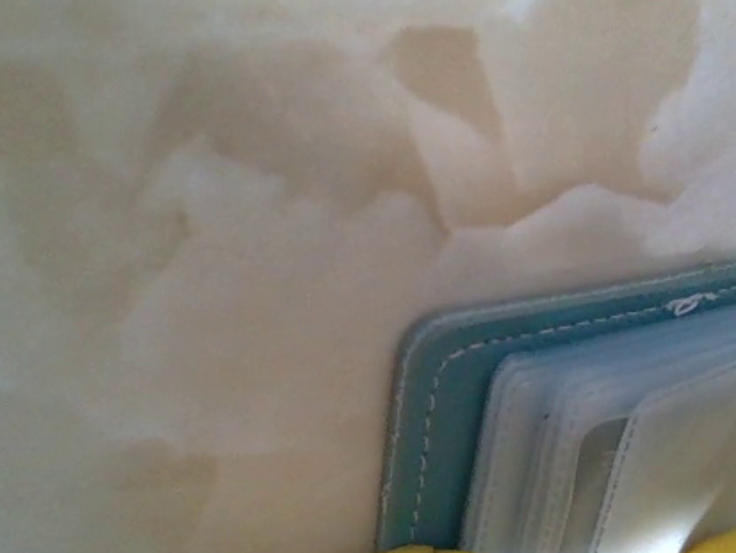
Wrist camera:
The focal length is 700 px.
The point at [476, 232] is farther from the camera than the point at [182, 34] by 21 millimeters.
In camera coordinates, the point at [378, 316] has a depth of 74 millimeters.
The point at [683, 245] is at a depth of 94 millimeters.
